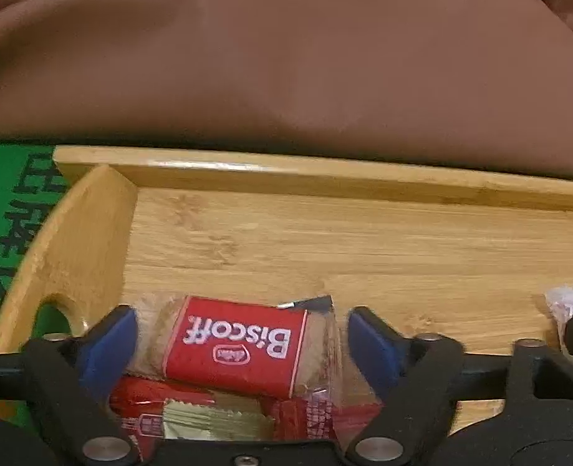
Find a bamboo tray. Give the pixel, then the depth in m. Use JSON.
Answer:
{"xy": [342, 175], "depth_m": 0.224}

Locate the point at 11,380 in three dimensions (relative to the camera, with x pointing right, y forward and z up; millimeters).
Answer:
(-58, 84, -33)

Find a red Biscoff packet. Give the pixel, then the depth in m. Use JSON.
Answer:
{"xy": [242, 351], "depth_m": 0.159}

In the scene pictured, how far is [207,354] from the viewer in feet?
0.516

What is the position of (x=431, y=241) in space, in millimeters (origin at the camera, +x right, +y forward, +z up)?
(73, 227, -5)

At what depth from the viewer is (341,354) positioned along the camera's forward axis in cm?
17.1

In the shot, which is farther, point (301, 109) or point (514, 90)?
point (514, 90)

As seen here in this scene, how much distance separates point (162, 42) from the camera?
0.219 m

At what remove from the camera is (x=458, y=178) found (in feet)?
0.774

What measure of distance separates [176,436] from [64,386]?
0.069m

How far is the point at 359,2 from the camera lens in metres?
0.264

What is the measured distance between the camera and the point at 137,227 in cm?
20.6

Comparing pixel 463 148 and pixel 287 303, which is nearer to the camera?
pixel 287 303

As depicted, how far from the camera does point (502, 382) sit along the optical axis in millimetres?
91

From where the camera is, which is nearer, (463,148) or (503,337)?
(503,337)

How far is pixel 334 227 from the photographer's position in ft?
0.732

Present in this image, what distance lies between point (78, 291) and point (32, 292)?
0.022m

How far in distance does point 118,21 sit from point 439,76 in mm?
190

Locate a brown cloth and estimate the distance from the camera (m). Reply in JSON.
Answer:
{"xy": [249, 45], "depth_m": 0.231}

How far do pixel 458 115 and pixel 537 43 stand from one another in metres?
0.133
